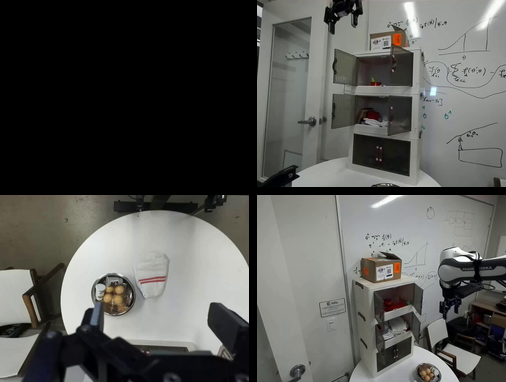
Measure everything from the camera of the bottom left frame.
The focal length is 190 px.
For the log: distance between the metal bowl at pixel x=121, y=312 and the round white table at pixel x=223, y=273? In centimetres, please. approx. 51.2 centimetres
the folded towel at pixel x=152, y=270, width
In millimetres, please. approx. 159 millimetres
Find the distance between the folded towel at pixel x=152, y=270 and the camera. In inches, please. approx. 35.1 inches
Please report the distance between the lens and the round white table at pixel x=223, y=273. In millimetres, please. approx. 899 millimetres
